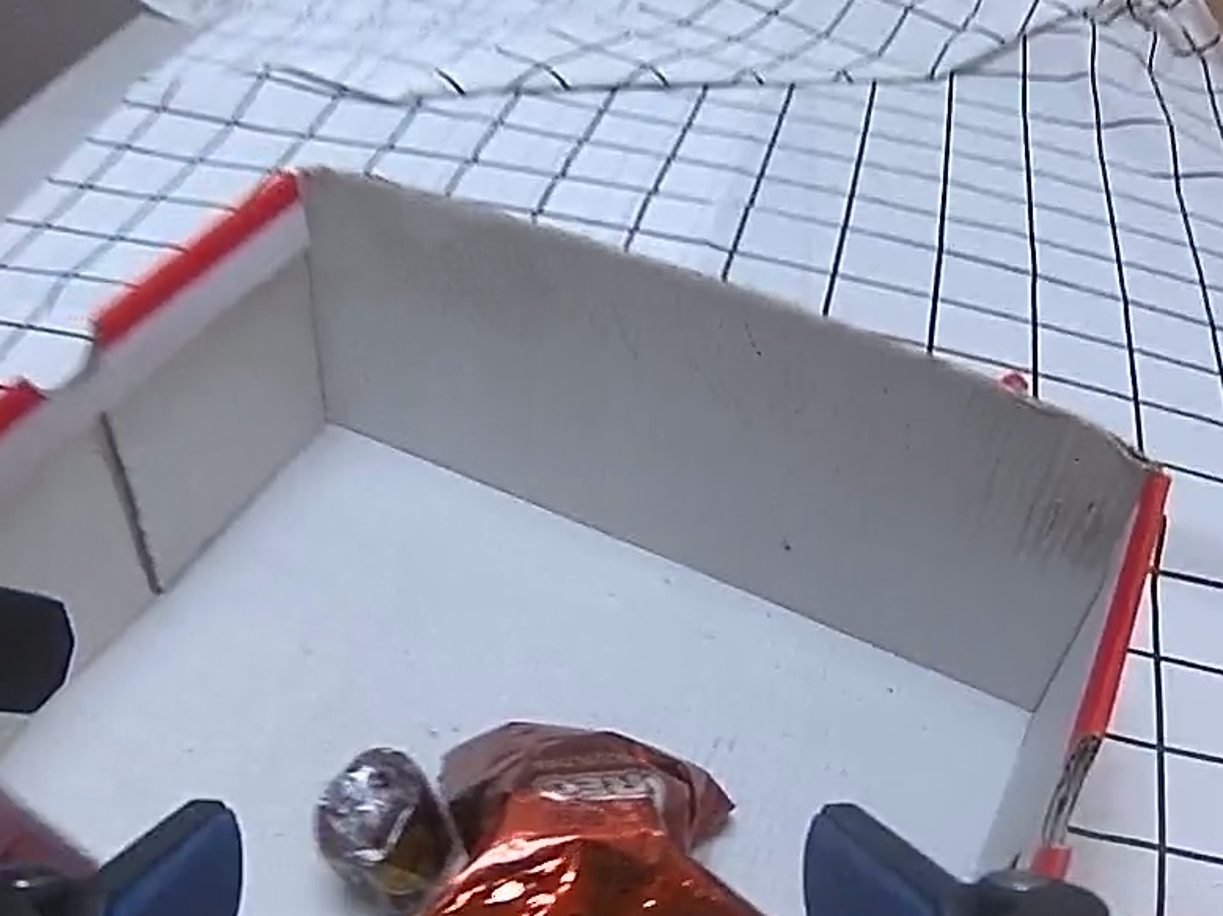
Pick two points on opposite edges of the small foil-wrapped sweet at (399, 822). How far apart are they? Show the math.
True size ≈ 3.4 cm
Edges: (335, 874), (436, 794)
Size in pixels = √((436 - 335)² + (874 - 794)²) = 129 px
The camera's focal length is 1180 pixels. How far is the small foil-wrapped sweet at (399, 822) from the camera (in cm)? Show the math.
Distance from the camera = focal length · true size / size in pixels = 1180 · 3.4 / 129 = 31.1 cm
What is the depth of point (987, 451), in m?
0.30
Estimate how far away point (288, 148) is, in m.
0.59
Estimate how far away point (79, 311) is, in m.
0.49
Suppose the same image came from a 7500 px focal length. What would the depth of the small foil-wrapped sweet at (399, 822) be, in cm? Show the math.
Distance from the camera = focal length · true size / size in pixels = 7500 · 3.4 / 129 = 197.7 cm
